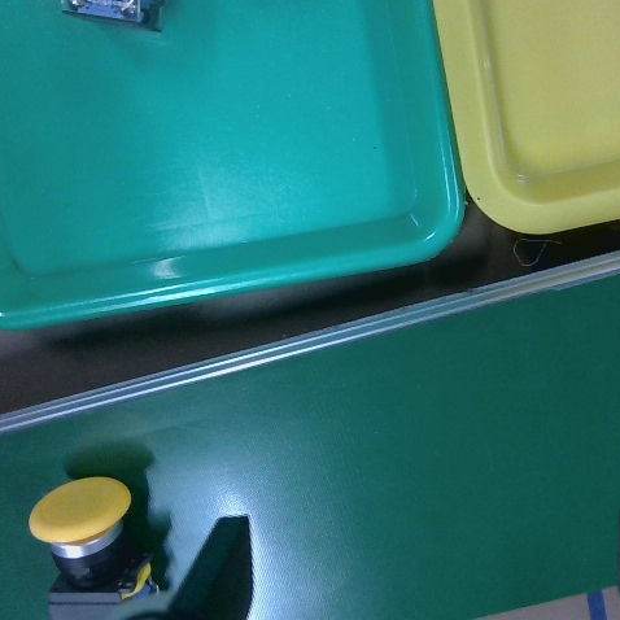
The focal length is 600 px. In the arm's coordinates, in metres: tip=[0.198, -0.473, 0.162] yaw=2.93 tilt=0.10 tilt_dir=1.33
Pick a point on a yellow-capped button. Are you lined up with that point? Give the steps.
Yellow-capped button: at (82, 509)
Spot straight below the gripper: (415, 396)
Gap right in the image ≈ -0.140 m
Gap up in the image ≈ -0.041 m
Image right, in the arm's axes = (cos(yaw), sin(yaw)) = (cos(2.93), sin(2.93)) = (-0.978, 0.210)
Image up, in the arm's axes = (-sin(yaw), cos(yaw)) = (-0.210, -0.978)
Move = gap right × image right + gap up × image up = -0.140 × (-0.978, 0.210) + (-0.041) × (-0.210, -0.978) = (0.146, 0.011) m
Target = tip + move = (0.198, -0.473) + (0.146, 0.011) = (0.344, -0.462) m
Length of the move = √(0.146² + 0.011²) = 0.146 m
Lined up (within 0.02 m)? 0.146 ≥ 0.02, so no
